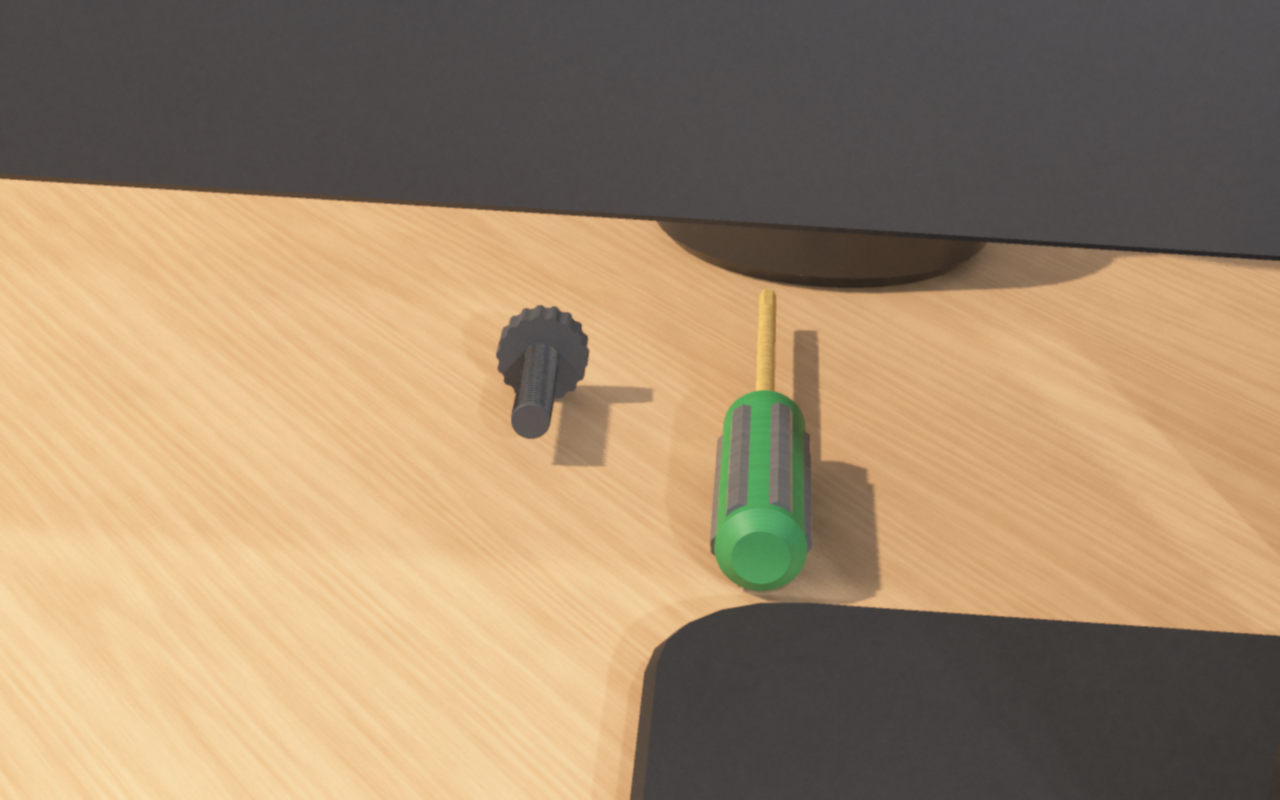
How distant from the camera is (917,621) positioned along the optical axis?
385 millimetres

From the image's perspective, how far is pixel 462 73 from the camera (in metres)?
0.266

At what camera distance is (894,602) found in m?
0.411

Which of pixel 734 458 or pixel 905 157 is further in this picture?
pixel 734 458

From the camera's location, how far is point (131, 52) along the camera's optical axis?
10.53 inches

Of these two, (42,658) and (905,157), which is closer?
(905,157)

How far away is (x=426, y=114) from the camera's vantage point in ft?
0.880

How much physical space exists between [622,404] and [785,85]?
22.6 centimetres

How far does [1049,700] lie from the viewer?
363mm

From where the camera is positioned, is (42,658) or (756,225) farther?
(42,658)

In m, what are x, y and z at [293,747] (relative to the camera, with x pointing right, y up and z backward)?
(-0.054, -0.054, -0.359)

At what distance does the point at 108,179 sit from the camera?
0.274 metres

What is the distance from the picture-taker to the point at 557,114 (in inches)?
10.52

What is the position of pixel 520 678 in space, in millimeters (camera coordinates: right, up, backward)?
(-20, -46, -381)

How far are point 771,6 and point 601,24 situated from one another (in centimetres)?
1.9

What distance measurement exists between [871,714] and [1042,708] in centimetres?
2.7

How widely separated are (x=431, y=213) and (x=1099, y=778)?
296mm
